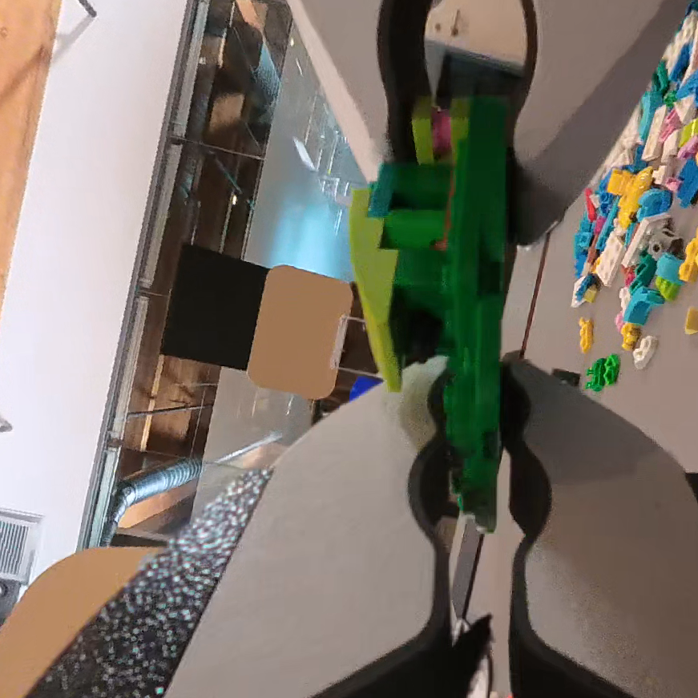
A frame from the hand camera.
Question: Where along the depth axis is the green plate build located at <472, 276>, counting from the camera, in cm? Round it.
Answer: 9 centimeters.

Question: Given the surface at <3, 436> and the surface at <418, 248>, return the one closer to the camera.
Answer: The surface at <418, 248>.

Question: how much further is the surface at <510, 401> than the surface at <393, 667> from the cam
[cm] Round it.
Answer: 5 centimeters.

Question: Is distance camera to the surface at <11, 116> smaller than 270 centimeters? (yes/no)
Answer: No.

Question: What's the distance to the surface at <678, 413> from the camera position, in cm? Round it.
Answer: 22 centimeters.

Question: Any idea how far the surface at <455, 570> is from the green plate build located at <472, 276>, in cm? Round it.
Answer: 62 centimeters.

